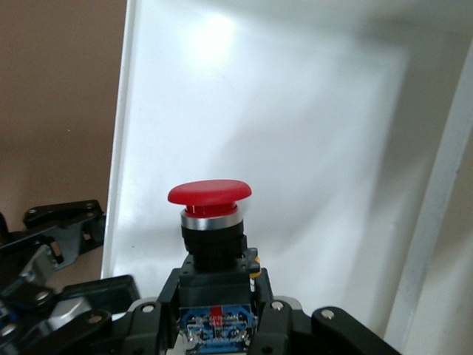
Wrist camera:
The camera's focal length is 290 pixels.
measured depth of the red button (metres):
0.130
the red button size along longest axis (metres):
0.038
